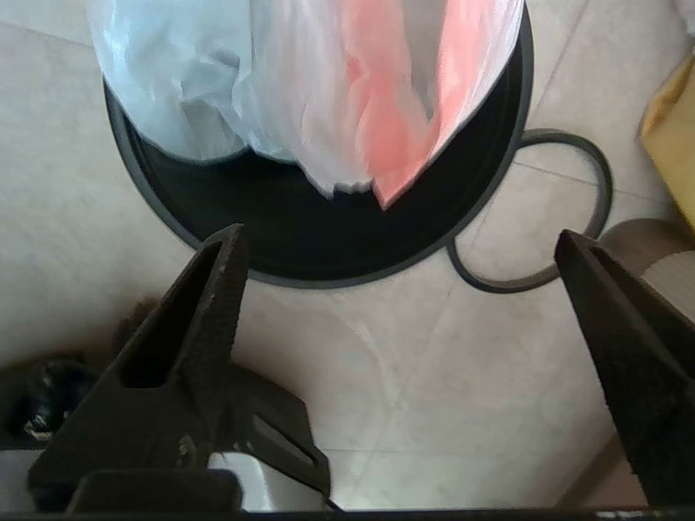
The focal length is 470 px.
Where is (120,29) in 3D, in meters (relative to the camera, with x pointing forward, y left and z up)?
(0.224, 0.108, 0.110)

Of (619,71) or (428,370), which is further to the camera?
(428,370)

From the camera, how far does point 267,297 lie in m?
0.663

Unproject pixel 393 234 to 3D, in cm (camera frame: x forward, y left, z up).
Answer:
(33.0, -3.3, 1.9)

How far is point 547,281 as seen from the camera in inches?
28.07

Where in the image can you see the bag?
[308,87]

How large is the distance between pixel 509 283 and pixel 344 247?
18.17 inches

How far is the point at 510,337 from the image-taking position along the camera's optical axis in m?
0.797

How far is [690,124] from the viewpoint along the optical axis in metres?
0.541

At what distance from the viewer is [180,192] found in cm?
31.0

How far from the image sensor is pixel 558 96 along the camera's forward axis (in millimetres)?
567

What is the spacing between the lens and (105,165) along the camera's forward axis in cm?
52.9

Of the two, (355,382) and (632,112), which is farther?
(355,382)

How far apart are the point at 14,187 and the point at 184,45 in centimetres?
41.0

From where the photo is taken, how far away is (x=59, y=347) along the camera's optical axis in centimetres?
64.6

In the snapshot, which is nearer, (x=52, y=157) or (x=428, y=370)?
(x=52, y=157)

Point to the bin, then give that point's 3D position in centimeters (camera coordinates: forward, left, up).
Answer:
(337, 247), at (33.8, 0.7, 0.9)

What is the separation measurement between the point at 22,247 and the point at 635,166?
81.2cm

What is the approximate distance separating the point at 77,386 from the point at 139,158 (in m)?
0.261
